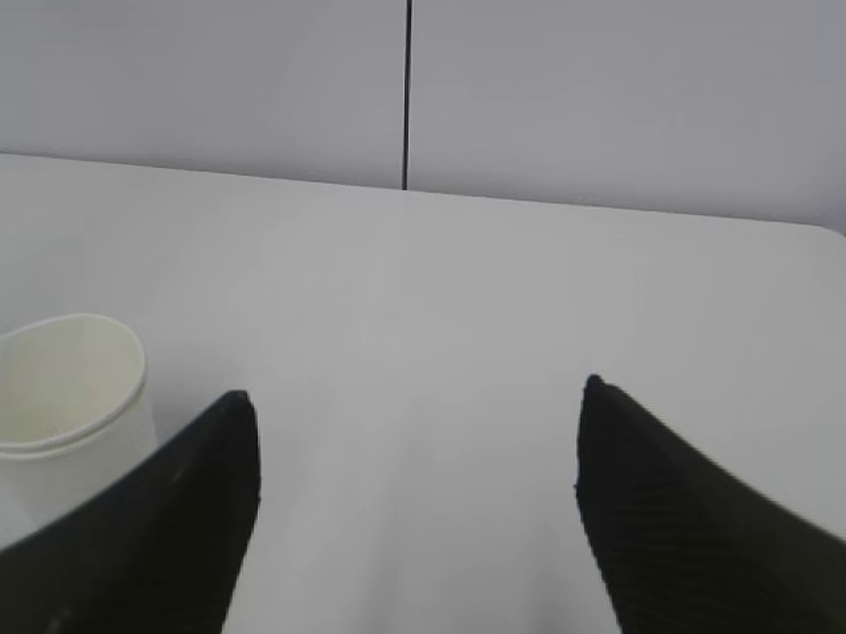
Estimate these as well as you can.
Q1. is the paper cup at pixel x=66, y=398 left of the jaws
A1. yes

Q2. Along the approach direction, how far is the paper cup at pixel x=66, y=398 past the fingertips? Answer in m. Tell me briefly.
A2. 0.152 m more.

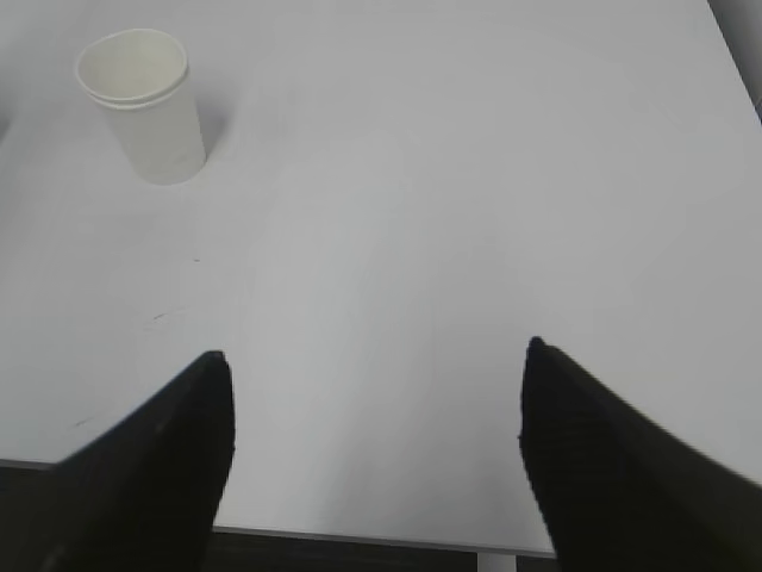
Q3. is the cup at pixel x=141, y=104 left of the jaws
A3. yes

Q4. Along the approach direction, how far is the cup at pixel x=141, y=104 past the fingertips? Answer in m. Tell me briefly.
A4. 0.283 m more.

